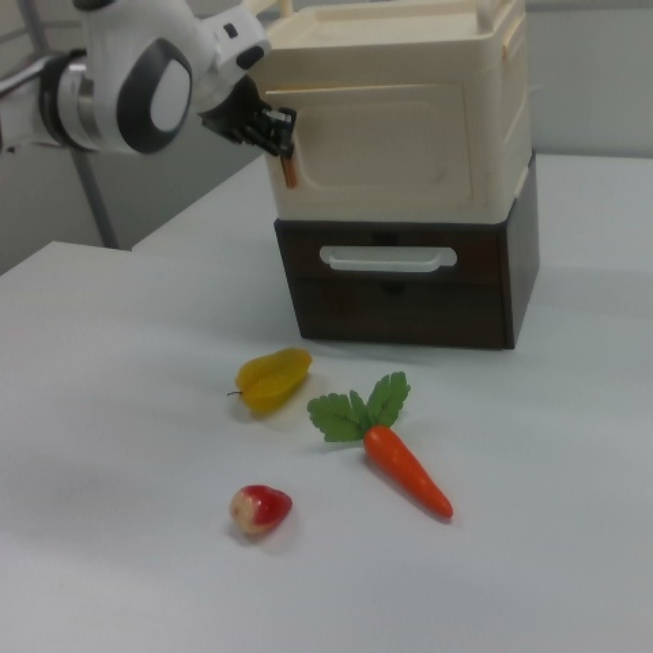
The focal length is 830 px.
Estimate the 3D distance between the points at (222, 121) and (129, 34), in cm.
18.8
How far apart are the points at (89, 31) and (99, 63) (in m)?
0.031
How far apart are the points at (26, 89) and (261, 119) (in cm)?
27.1
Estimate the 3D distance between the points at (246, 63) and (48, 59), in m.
0.204
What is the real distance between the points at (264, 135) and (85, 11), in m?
0.287
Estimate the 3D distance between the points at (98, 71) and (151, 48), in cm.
5.6
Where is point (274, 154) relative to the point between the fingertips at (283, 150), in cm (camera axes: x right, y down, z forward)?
-1.3, 0.6, -0.2
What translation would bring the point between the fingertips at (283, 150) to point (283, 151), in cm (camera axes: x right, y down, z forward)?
0.4, 0.7, -2.6
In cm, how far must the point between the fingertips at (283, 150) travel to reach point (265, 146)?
3.0
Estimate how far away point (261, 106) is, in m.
0.996
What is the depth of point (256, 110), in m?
0.989
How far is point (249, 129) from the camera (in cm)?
102.1
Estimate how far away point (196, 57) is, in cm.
87.5
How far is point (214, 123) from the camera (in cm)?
97.7
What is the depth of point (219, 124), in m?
0.980
